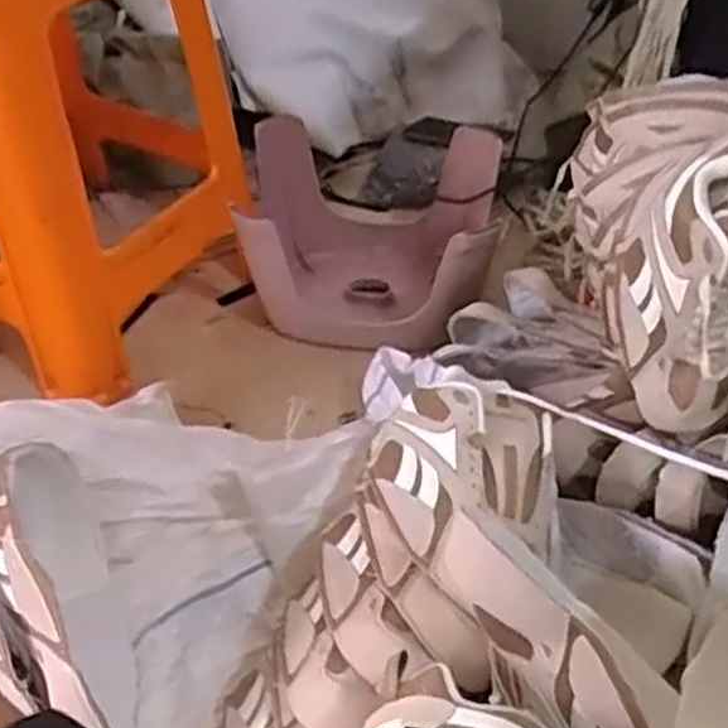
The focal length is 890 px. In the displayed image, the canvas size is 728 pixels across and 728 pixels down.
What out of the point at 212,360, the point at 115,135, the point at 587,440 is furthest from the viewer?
the point at 115,135

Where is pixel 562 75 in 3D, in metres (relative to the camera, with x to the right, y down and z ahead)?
(0.270, -0.384, 1.276)

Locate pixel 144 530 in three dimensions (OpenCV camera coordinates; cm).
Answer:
(-18.5, 14.2, 74.4)

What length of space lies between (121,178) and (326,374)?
42.7cm

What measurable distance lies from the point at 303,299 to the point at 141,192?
0.279 m

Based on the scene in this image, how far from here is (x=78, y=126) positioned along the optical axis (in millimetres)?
1171

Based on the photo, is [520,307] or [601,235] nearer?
[601,235]

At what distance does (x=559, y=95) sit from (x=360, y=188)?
31.1 centimetres

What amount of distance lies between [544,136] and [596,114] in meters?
0.491

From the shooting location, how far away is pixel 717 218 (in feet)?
2.150

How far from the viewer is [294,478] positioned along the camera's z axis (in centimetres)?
74.0

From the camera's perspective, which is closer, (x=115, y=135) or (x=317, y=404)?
(x=317, y=404)

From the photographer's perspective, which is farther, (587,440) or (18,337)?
(18,337)

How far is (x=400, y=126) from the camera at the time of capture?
1.437 meters

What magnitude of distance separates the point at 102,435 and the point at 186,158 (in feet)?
1.854

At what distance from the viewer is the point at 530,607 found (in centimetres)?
47.6

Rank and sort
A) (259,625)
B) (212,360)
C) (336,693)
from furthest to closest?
(212,360), (259,625), (336,693)

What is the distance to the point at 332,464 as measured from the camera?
740mm

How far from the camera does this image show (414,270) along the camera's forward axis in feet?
3.863

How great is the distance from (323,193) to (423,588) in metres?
0.826

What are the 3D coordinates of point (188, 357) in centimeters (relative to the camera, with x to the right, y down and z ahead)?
(-20.4, -0.3, 105.6)

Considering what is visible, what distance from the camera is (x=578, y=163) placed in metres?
0.897

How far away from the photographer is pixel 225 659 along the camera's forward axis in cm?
69.6
